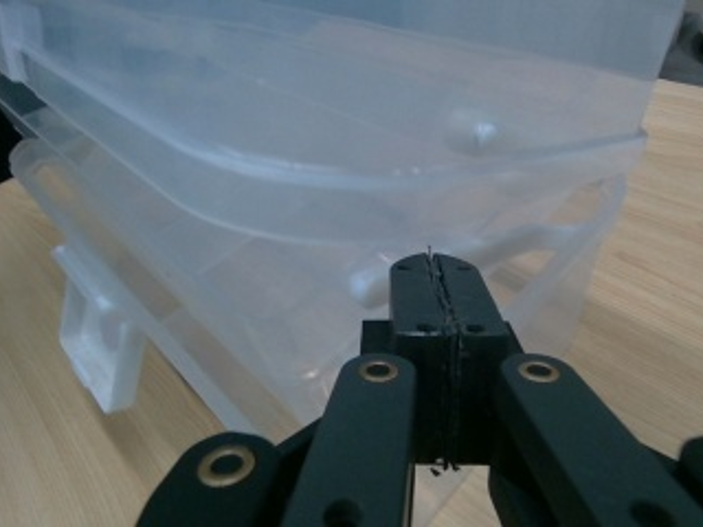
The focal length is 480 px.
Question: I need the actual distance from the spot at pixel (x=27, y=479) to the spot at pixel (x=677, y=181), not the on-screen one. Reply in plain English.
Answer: The distance of the spot at pixel (x=27, y=479) from the spot at pixel (x=677, y=181) is about 447 millimeters.

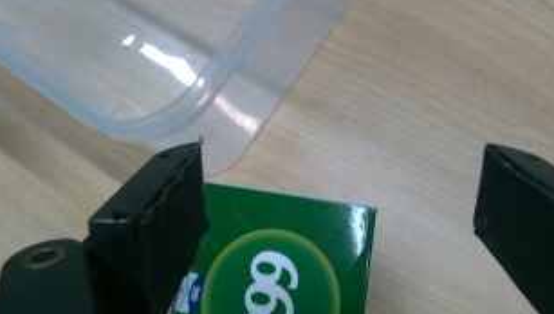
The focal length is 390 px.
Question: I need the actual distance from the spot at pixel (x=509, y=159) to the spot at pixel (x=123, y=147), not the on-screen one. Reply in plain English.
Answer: The distance of the spot at pixel (x=509, y=159) from the spot at pixel (x=123, y=147) is about 236 millimeters.

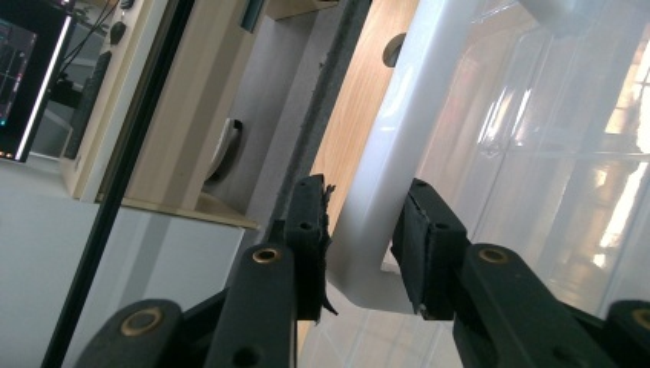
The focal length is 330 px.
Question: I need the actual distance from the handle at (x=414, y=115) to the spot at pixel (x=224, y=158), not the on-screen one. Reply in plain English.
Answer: The distance of the handle at (x=414, y=115) from the spot at pixel (x=224, y=158) is about 1951 millimeters.

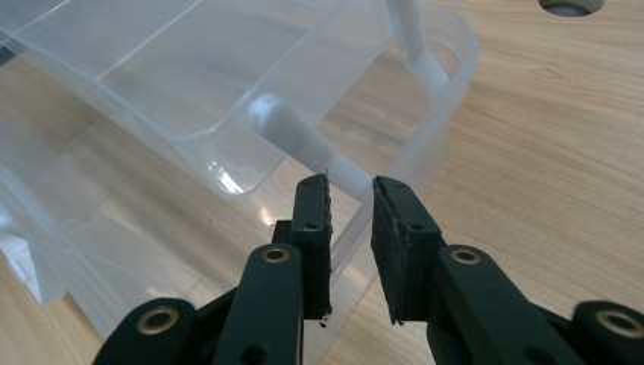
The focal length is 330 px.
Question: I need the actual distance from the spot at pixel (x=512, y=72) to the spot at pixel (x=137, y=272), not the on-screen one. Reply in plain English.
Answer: The distance of the spot at pixel (x=512, y=72) from the spot at pixel (x=137, y=272) is about 320 millimeters.

